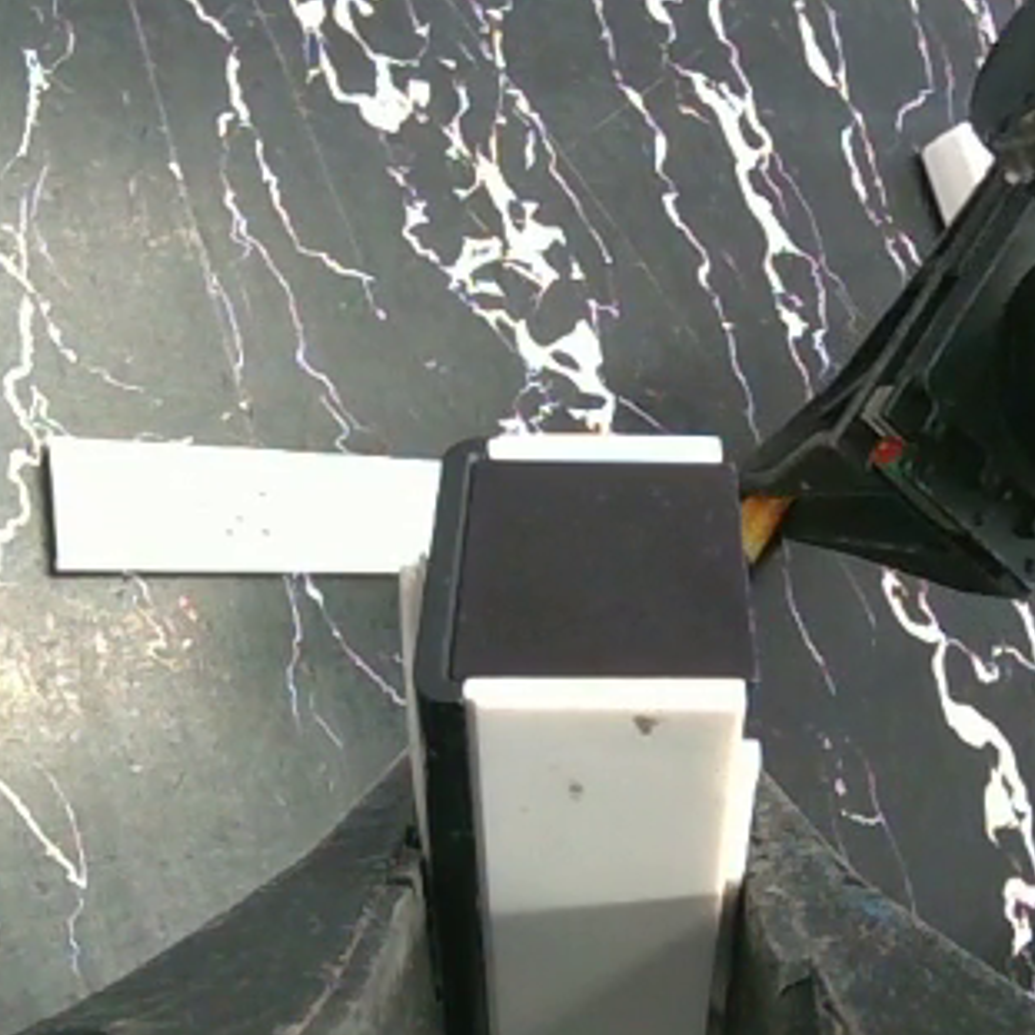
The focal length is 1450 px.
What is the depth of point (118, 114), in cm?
33.3
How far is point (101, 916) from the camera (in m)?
0.290
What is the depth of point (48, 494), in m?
0.304
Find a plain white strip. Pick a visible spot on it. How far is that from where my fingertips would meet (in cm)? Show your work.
Where the fingertips would meet: pixel (586, 781), depth ≈ 14.9 cm
Plain white strip: pixel (161, 510), depth ≈ 31.6 cm
Forward = object depth − fingertip depth = 31.6 − 14.9 = 16.7 cm
Right of the fingertips ≈ -9.6 cm
Down from the fingertips ≈ -3.9 cm
Total distance = √(forward² + right² + down²) = √(16.7² + (-9.6)² + (-3.9)²) = 19.7 cm
